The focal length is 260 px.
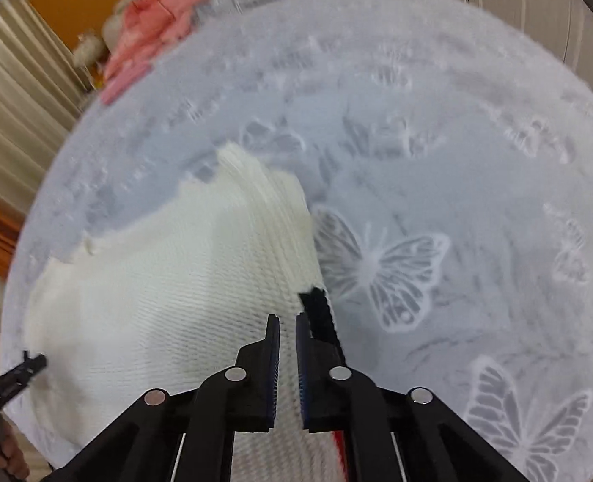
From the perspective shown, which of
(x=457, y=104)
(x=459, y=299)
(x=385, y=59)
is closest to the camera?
(x=459, y=299)

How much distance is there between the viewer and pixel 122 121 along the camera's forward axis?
507 mm

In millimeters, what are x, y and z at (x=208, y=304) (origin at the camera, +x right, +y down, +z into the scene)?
(-61, 43, 170)

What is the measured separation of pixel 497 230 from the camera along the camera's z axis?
0.547 feet

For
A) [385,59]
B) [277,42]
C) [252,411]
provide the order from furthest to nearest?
[277,42]
[385,59]
[252,411]

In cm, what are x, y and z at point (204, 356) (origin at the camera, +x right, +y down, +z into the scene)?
(-6.0, 7.6, 15.3)

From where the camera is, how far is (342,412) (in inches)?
2.43

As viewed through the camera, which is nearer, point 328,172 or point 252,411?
point 252,411

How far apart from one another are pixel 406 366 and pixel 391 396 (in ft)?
0.318

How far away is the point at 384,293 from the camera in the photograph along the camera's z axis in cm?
17.4

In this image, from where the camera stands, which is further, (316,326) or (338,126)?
(338,126)

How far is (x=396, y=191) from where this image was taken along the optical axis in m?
0.207

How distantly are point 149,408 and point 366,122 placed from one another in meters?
0.290

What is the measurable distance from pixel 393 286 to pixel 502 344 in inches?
3.80

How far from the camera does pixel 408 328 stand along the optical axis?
15.9 centimetres

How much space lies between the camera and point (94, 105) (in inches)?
33.44

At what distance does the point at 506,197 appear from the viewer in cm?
17.5

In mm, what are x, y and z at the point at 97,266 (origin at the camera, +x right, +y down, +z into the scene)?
(-235, 26, 244)

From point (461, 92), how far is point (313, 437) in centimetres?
38.9

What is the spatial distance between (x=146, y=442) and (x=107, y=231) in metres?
0.354

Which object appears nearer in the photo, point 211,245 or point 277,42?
point 211,245

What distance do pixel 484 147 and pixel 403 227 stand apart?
13.8 cm

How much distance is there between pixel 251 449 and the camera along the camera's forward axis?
0.123 metres
